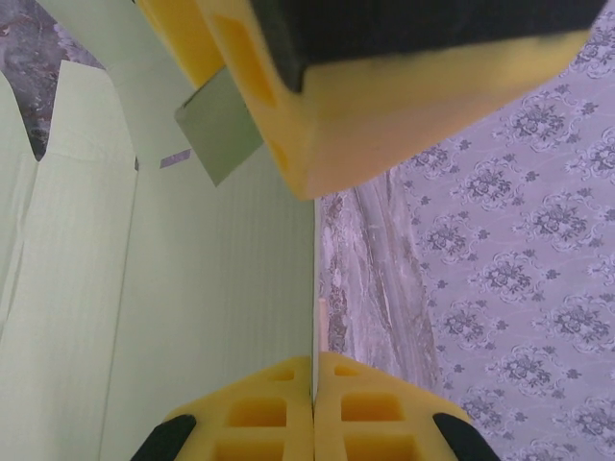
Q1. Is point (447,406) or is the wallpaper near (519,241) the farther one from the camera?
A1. It's the wallpaper near (519,241).

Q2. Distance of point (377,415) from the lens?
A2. About 7.2 centimetres from the camera.

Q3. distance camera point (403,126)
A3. Looks like 4.1 centimetres.

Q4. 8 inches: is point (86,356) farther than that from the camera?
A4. no

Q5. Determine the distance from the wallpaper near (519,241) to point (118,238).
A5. I get 44.1 centimetres.

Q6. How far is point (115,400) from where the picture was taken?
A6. 15.6 centimetres, roughly.

